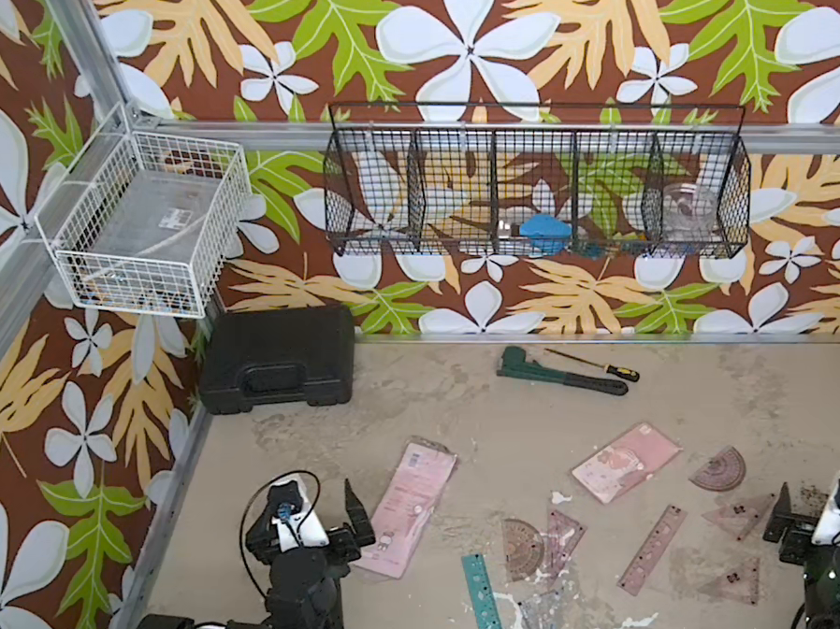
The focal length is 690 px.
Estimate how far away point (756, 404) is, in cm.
114.4
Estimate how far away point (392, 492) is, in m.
1.030
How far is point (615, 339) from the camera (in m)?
1.270
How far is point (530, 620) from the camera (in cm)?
90.9
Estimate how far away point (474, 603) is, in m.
0.920
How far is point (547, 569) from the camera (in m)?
0.955
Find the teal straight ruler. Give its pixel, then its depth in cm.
(477, 573), 95.0 cm
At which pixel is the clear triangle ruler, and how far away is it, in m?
(555, 616), 0.910 m
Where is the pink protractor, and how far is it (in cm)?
(523, 544), 97.9 cm
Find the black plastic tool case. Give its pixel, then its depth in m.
(294, 355), 1.188 m
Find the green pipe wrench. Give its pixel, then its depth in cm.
(516, 362), 117.9 cm
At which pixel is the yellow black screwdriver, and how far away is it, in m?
(630, 376), 1.162 m
